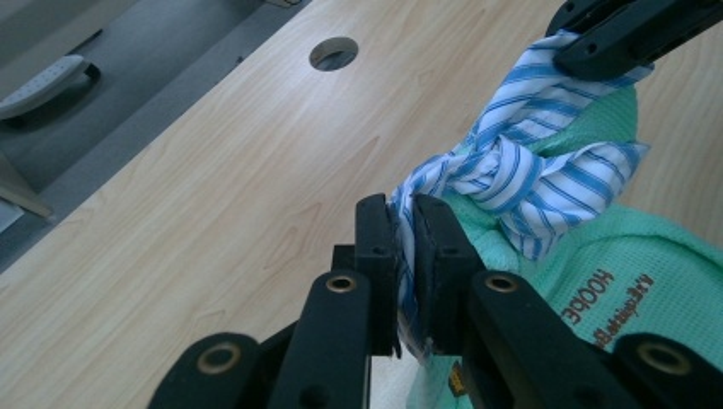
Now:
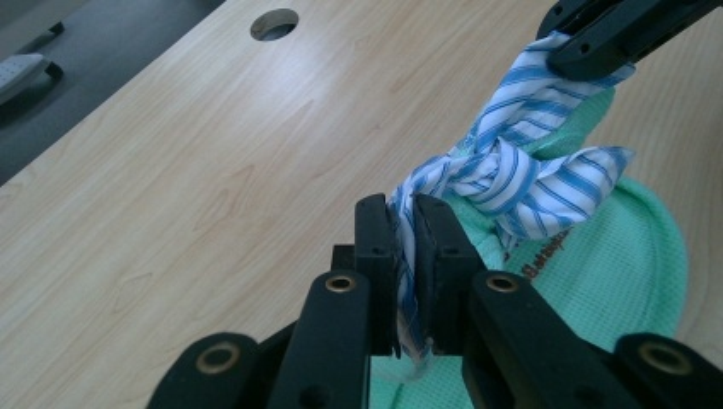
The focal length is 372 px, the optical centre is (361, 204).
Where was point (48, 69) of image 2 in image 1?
[87, 70]
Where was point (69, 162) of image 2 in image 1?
[136, 189]
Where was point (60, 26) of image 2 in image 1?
[100, 31]
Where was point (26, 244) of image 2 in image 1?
[100, 272]
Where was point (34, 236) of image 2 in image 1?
[108, 263]
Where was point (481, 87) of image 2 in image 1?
hidden
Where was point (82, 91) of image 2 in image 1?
[118, 92]
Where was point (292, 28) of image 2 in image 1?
[352, 58]
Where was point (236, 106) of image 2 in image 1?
[299, 139]
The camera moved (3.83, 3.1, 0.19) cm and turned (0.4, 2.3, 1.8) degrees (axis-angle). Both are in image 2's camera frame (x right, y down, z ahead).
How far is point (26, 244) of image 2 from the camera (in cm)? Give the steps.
In image 1: (100, 272)
Lens distortion: small
With the camera's turn undone = (100, 272) rotated by (-0.4, -2.3, -1.8) degrees = (79, 285)
Shift in x = 79 − 26 = 53 px
Pixels from centre = 79 − 361 = -282 px
Depth = (focal length × move right − pixels from centre × move ahead) ÷ shift = (372 × 3.83 − (-282) × 0.19) ÷ 53 = (1424.76 − (-53.58)) ÷ 53 = 1478.34 ÷ 53 = 27.9 cm
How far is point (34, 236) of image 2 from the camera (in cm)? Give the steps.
In image 1: (108, 263)
Lens distortion: small
With the camera's turn undone = (108, 263) rotated by (-0.4, -2.3, -1.8) degrees = (87, 276)
Shift in x = 87 − 34 = 53 px
Pixels from centre = 87 − 361 = -274 px
Depth = (focal length × move right − pixels from centre × move ahead) ÷ shift = (372 × 3.83 − (-274) × 0.19) ÷ 53 = (1424.76 − (-52.06)) ÷ 53 = 1476.82 ÷ 53 = 27.9 cm
